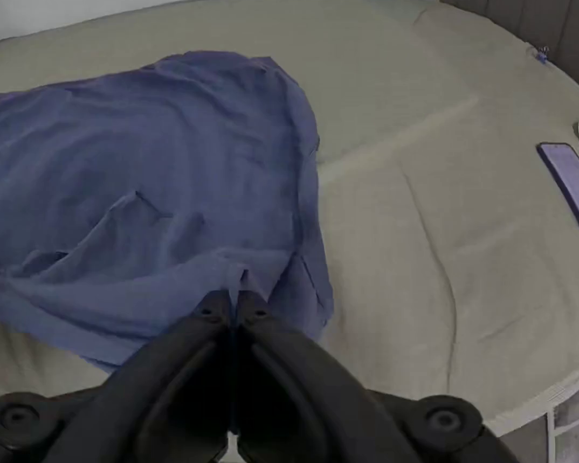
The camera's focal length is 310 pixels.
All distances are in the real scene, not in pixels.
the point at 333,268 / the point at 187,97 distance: 261 mm
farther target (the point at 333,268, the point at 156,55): The point at 156,55
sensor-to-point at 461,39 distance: 534 mm
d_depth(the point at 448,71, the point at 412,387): 243 mm
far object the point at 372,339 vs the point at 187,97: The point at 187,97
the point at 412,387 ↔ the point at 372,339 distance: 47 mm
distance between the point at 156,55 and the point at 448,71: 551 mm
